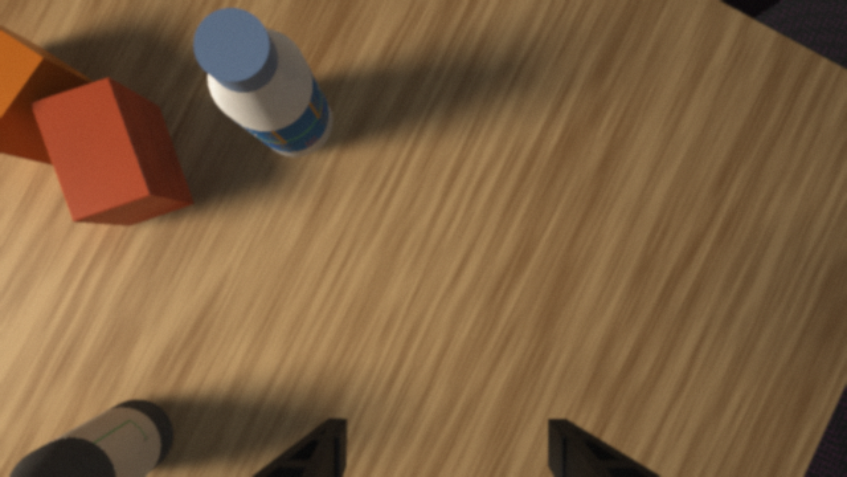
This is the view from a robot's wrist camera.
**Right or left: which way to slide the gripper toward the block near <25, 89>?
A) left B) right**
A

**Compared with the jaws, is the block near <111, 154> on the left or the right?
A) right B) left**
B

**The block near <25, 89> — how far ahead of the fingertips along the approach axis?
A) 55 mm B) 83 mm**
B

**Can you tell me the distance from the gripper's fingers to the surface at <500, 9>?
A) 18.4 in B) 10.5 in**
B

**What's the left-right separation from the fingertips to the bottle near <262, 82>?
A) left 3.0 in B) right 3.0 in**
A

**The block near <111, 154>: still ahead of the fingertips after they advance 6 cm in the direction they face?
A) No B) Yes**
B

